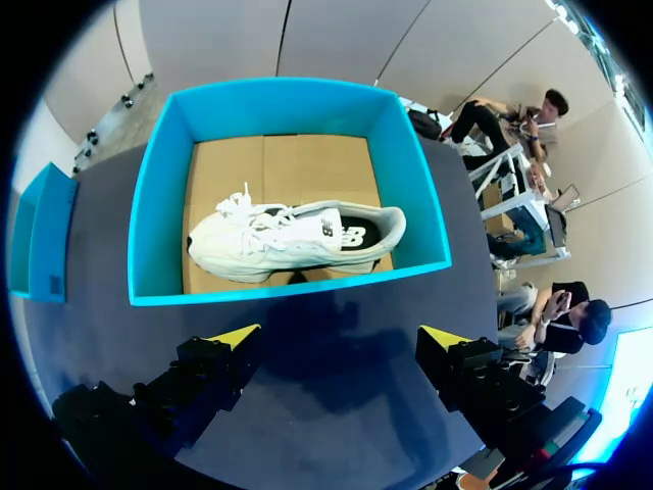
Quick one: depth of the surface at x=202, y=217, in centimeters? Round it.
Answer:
About 29 centimeters.
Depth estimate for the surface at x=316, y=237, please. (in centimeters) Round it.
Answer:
About 24 centimeters.
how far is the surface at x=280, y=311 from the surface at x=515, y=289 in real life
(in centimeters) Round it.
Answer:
About 126 centimeters.
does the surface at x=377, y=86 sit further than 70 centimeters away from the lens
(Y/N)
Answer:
Y.
